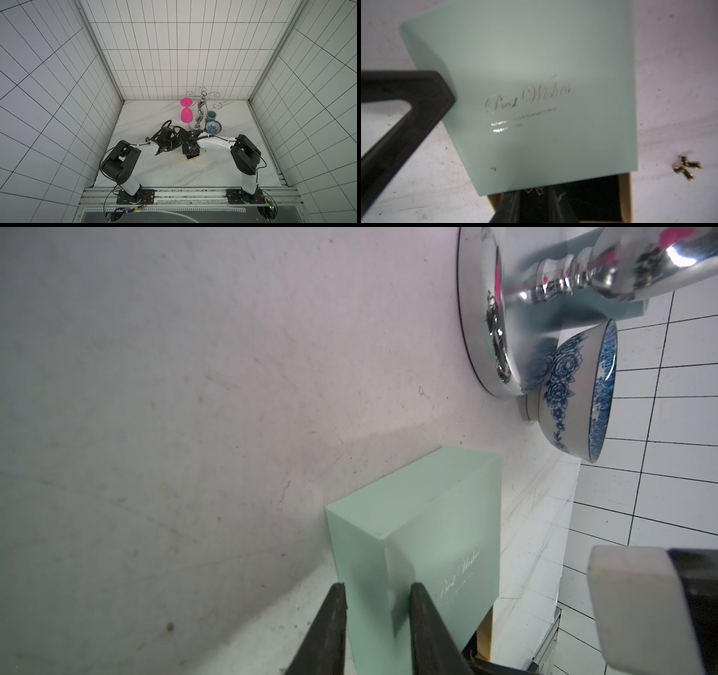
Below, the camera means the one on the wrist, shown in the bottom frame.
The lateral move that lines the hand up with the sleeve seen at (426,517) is 0.9 in to the right.
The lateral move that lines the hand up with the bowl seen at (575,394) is 6.7 in to the right.
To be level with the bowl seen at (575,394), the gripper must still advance 5.4 in.
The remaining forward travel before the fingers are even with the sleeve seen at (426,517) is 0.4 in.
